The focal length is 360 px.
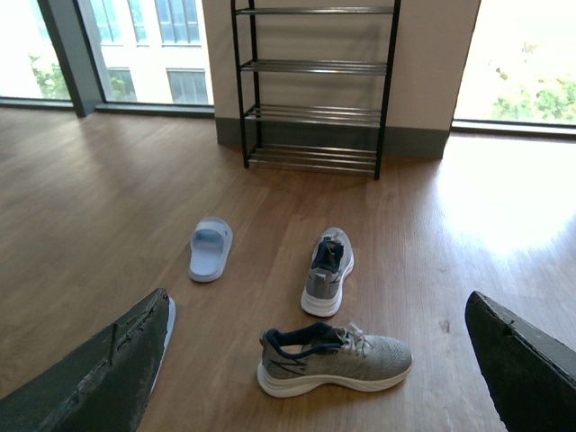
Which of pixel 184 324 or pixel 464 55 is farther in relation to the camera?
pixel 464 55

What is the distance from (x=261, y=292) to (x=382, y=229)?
40.5 cm

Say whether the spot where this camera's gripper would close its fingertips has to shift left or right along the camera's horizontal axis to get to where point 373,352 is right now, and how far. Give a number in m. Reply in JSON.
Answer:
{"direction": "right", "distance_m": 0.137}

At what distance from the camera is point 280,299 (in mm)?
803

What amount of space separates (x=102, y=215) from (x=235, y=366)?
28.48 inches

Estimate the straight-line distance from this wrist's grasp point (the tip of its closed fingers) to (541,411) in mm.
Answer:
55

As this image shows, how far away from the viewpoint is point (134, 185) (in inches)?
50.53

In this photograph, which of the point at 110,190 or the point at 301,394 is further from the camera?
the point at 110,190

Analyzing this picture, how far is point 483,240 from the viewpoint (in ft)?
3.175

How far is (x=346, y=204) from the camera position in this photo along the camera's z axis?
113.8 centimetres

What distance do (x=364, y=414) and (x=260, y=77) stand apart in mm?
1218

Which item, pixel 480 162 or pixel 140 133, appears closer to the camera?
pixel 480 162

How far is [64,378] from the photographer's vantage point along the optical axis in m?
0.065

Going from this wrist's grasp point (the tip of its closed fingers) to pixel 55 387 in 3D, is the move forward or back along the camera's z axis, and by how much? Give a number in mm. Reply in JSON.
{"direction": "back", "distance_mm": 37}

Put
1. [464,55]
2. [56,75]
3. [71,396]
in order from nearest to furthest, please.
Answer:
[71,396] < [464,55] < [56,75]

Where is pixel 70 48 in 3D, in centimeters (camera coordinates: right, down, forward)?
(-116.2, -92.0, 189.5)

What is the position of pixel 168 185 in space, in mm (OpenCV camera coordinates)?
(-426, -123, 1276)

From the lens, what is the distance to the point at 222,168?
4.534 feet

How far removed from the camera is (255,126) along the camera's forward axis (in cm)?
150.1

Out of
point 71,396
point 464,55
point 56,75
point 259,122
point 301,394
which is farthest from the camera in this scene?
point 56,75

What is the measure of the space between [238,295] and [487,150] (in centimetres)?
123.8

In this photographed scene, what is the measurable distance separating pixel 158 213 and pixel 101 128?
3.358ft

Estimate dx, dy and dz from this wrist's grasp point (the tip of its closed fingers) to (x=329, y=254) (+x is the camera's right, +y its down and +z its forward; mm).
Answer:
(80, 50, 662)

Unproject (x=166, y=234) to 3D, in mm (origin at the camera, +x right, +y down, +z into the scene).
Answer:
(-349, 41, 1022)

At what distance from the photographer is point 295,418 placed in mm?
585

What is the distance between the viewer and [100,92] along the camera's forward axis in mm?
2097

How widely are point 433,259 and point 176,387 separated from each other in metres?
0.655
